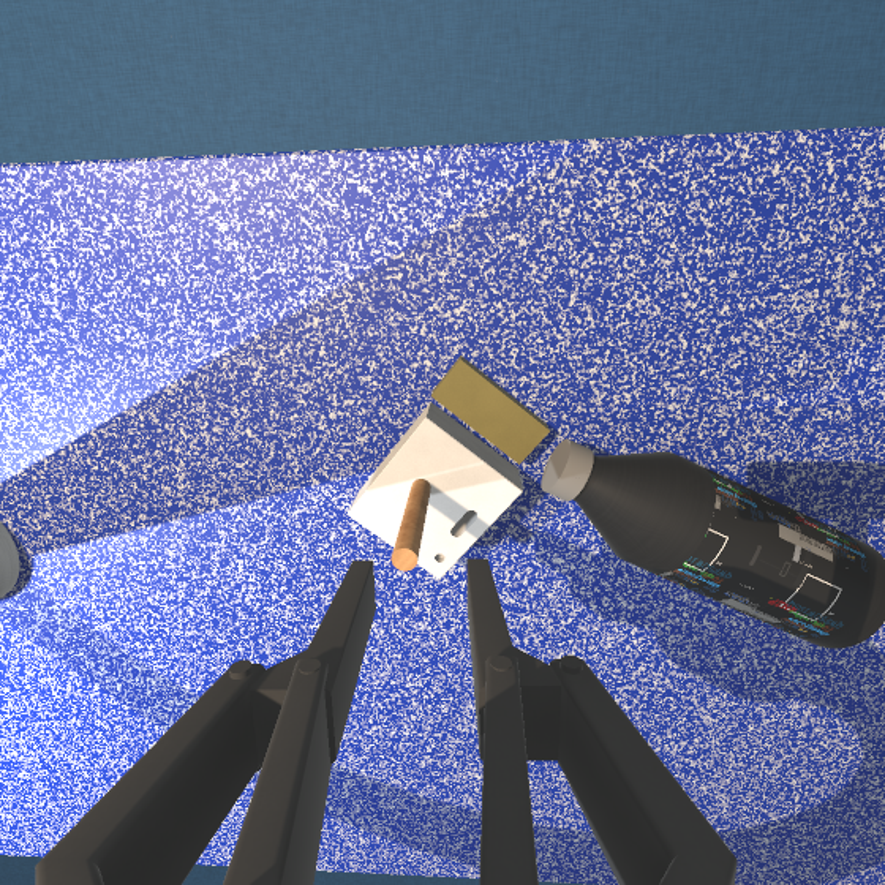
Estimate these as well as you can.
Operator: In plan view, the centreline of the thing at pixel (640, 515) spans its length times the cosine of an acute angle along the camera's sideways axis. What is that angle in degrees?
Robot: 24
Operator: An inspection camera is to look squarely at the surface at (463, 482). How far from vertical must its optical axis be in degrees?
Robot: 0
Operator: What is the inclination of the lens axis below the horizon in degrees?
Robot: 71
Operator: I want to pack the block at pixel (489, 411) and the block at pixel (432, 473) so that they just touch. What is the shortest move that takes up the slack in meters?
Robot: 0.006
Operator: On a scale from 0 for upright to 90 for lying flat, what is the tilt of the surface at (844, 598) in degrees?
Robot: 76
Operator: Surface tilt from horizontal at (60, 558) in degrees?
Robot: 0
